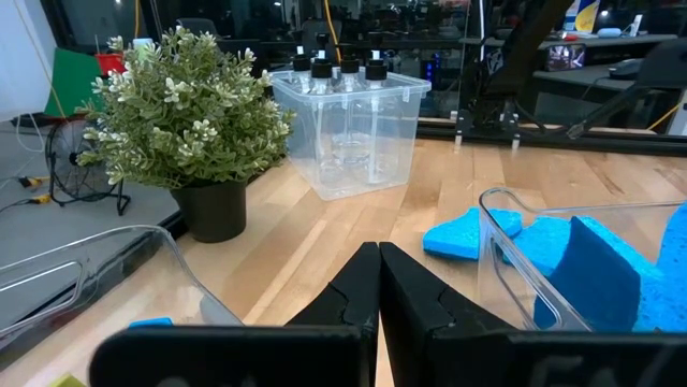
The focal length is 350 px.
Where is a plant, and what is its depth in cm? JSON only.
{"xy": [191, 130], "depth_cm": 30.1}
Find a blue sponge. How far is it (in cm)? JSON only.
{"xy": [452, 240], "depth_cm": 35.1}
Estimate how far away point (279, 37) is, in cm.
354.9
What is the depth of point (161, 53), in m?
0.325
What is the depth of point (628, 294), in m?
0.183
